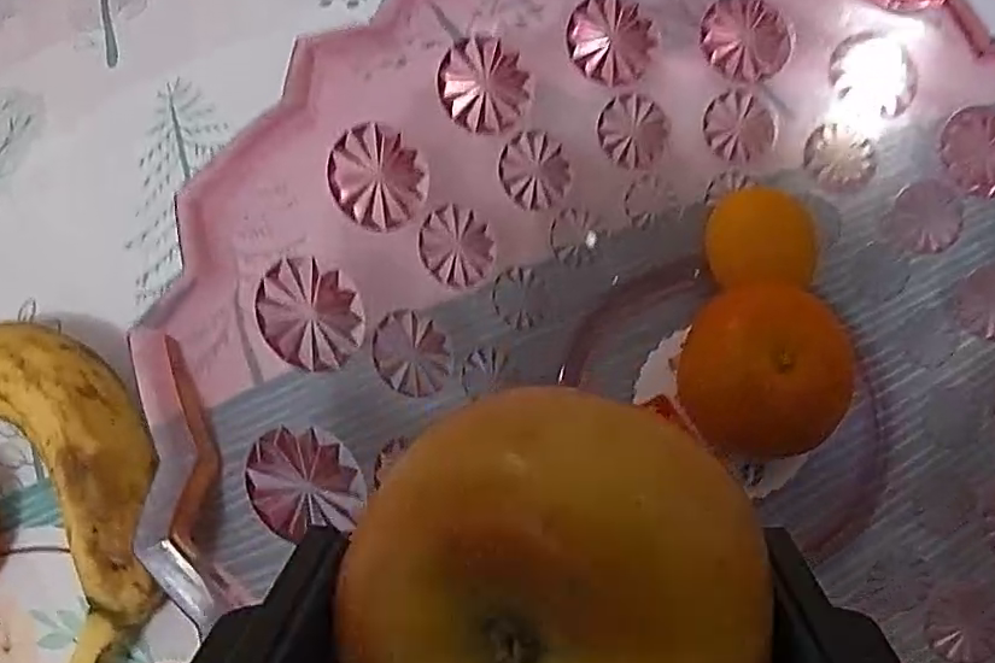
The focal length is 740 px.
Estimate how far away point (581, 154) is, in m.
0.219
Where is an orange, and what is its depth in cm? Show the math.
Location: (765, 370)
Edges: (765, 283), (765, 458)
Size in pixels = 458 - 283 = 175 px
Physical size ~ 4.4 cm
Distance = focal length * physical size / size in pixels = 740 * 4.4 / 175 = 18.6 cm
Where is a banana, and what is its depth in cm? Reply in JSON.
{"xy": [28, 376], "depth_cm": 18.2}
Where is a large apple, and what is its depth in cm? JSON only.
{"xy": [550, 610], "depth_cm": 8.2}
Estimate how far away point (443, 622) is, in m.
0.085
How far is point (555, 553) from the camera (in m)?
0.083
